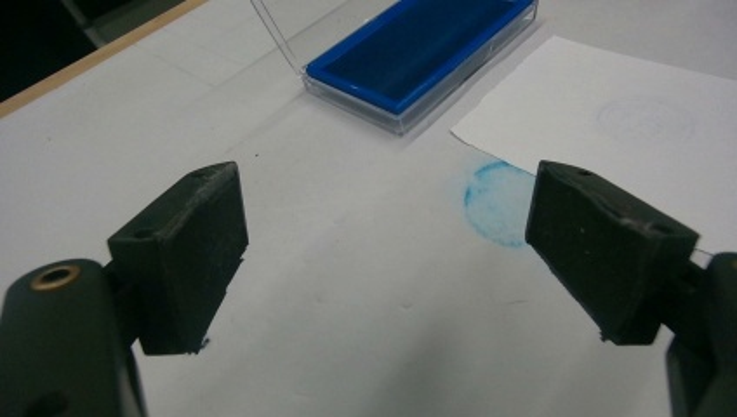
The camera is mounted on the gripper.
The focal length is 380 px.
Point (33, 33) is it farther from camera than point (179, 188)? Yes.
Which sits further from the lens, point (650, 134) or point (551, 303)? Point (650, 134).
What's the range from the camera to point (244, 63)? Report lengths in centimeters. Approx. 29.9cm.
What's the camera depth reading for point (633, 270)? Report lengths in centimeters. Approx. 7.0cm.
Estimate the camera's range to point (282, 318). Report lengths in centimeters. Approx. 15.6cm.
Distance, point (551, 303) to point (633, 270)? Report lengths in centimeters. Approx. 7.5cm.
